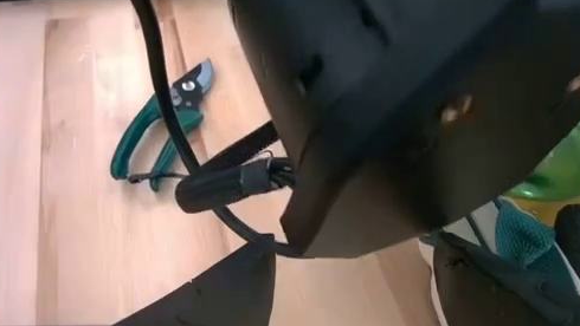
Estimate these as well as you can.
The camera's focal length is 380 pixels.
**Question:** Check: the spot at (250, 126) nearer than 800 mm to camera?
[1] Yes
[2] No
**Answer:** [1]

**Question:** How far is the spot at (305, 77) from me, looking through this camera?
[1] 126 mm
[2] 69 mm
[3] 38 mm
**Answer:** [2]

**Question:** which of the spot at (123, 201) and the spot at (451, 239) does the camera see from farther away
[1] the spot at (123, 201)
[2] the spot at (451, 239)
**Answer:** [1]

